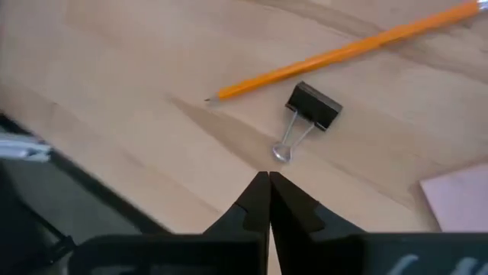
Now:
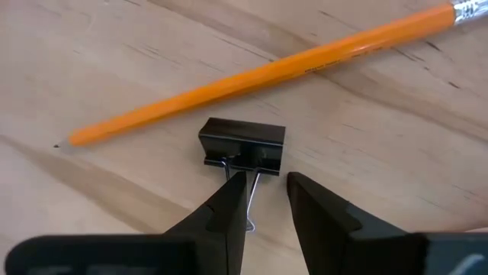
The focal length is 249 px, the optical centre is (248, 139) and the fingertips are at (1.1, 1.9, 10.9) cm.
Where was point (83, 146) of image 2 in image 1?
[225, 98]
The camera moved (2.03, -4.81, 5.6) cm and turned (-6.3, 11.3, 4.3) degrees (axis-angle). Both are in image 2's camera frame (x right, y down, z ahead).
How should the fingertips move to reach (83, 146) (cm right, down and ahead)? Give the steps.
In image 1: (225, 98)
Lens distortion: small
Corrected for the turn = (225, 98) rotated by (6.3, -11.3, -4.3) degrees = (168, 71)
Parallax in x = 168 − 83 = 85 px
Pixels from centre = 168 − 248 = -80 px
Depth = (focal length × move right − pixels from centre × move ahead) ÷ parallax = (249 × 2.03 − (-80) × 5.6) ÷ 85 = (505.47 − (-448)) ÷ 85 = 953.47 ÷ 85 = 11.2 cm
Right of the camera = (x − centre x) × depth ÷ focal length = (83 − 248) × 11.2 ÷ 249 = -7.4 cm
Down from the camera = (y − centre y) × depth ÷ focal length = (146 − 139) × 11.2 ÷ 249 = 0.3 cm
From the fingertips = (right, down, depth) − fingertips = (-7.4, 0.3, 11.2) − (1.1, 1.9, 10.9) = (-8.5, -1.6, 0.3) cm
Between the fingers? no
